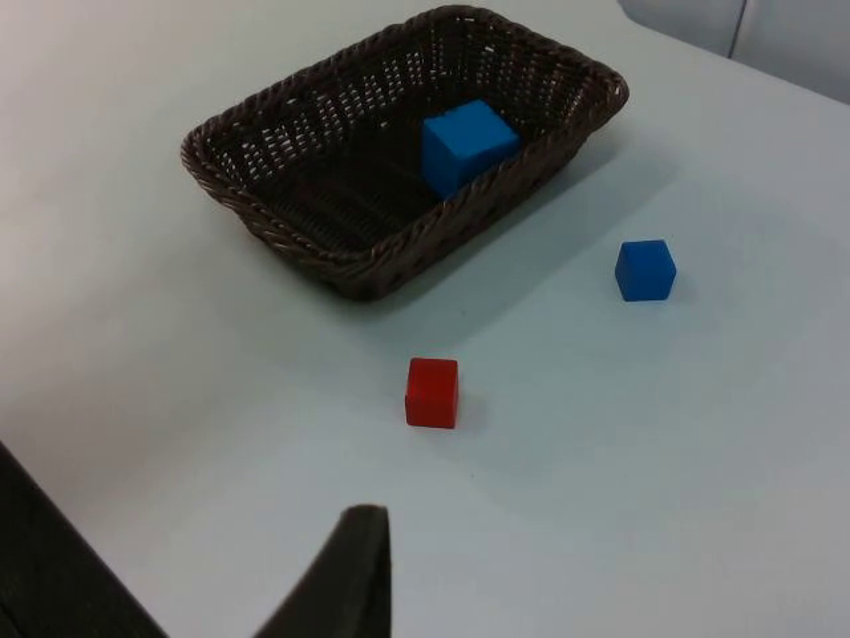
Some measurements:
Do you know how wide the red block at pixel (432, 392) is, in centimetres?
The width of the red block at pixel (432, 392) is 3.0 centimetres.
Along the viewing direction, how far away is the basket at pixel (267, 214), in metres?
The basket at pixel (267, 214) is at a depth of 0.509 metres.
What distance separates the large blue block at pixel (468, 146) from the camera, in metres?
The large blue block at pixel (468, 146) sits 0.555 metres from the camera.
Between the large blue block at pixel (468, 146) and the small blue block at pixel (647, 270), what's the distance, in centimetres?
The large blue block at pixel (468, 146) and the small blue block at pixel (647, 270) sit about 14.7 centimetres from each other.
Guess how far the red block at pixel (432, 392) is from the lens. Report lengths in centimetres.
The range from the camera to the red block at pixel (432, 392) is 46.1 centimetres.
